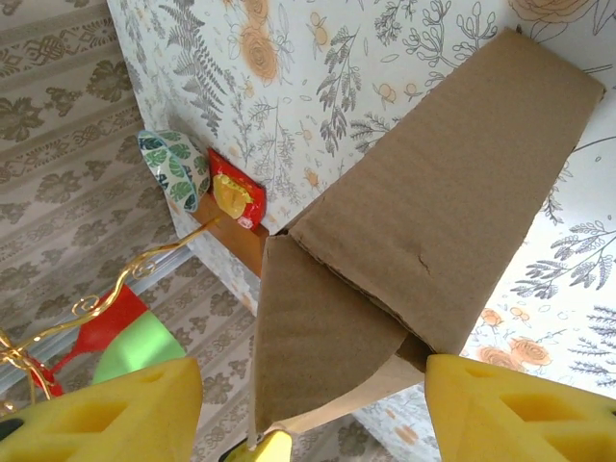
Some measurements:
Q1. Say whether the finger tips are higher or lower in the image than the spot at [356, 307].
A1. lower

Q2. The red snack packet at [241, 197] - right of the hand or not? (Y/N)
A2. N

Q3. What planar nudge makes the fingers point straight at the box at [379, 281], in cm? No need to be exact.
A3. right 2 cm, then up 2 cm

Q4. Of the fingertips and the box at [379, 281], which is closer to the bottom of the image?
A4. the fingertips

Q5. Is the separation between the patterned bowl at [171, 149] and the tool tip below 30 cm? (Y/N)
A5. N

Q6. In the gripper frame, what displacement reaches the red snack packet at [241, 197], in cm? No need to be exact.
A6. left 9 cm, then down 9 cm, then forward 38 cm

